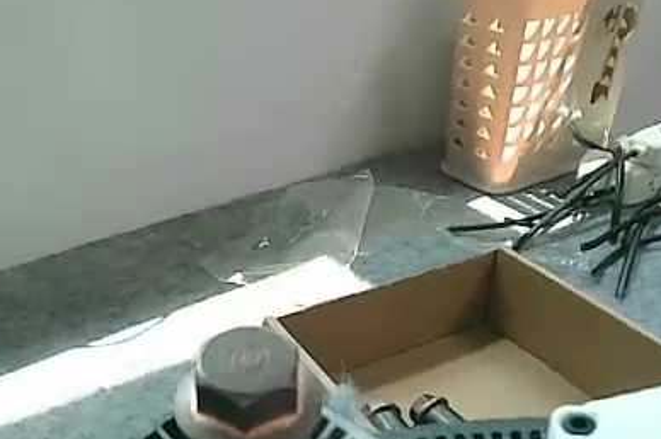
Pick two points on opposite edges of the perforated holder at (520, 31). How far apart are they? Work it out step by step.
Physical size ≈ 8.7 cm
Edge pixels: (454, 73), (570, 86)
Size in pixels = √((570 - 454)² + (86 - 73)²) = 117 px
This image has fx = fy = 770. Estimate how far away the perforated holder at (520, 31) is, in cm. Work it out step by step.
Distance from the camera = focal length × physical size / size in pixels = 770 × 8.7 / 117 = 57.3 cm
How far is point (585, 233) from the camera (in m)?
0.543
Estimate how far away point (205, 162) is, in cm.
56.1
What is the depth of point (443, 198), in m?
0.613
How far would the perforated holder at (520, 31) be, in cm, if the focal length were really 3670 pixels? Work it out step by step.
Distance from the camera = focal length × physical size / size in pixels = 3670 × 8.7 / 117 = 272.9 cm
